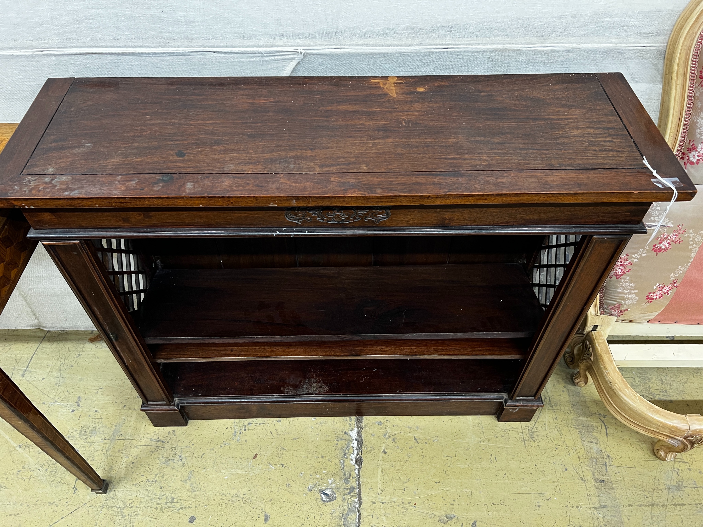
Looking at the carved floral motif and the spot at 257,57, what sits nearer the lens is the carved floral motif.
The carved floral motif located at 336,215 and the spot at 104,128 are 42.6 cm apart.
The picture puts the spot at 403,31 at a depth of 126.9 cm.
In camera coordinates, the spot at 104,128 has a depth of 112.6 cm.
